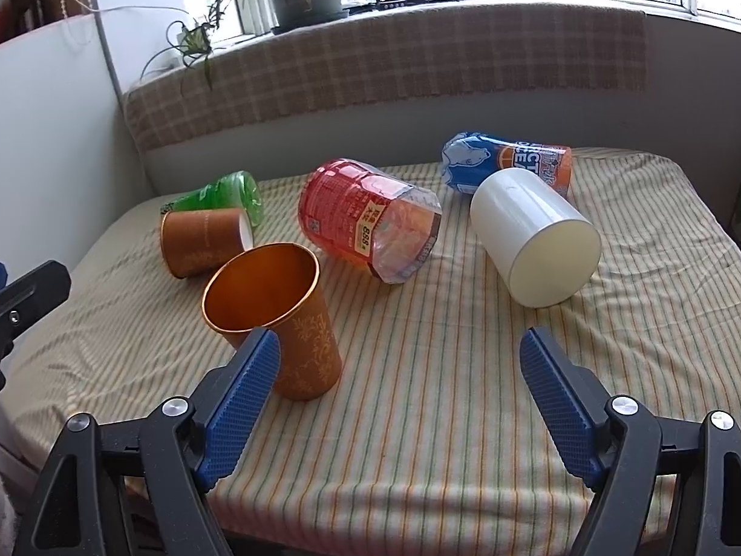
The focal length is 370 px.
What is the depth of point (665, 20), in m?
0.391
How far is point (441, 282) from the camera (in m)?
0.290
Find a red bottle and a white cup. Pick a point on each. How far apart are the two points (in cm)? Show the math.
Red bottle: pixel (371, 222), depth ≈ 25.6 cm
White cup: pixel (535, 247), depth ≈ 21.9 cm
Gap in the image plane ≈ 10.4 cm
Depth gap = 25.6 - 21.9 = 3.7 cm
Distance = √(gap in the image plane² + depth gap²) = √(10.4² + 3.7²) = 11.0 cm
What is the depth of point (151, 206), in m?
0.533
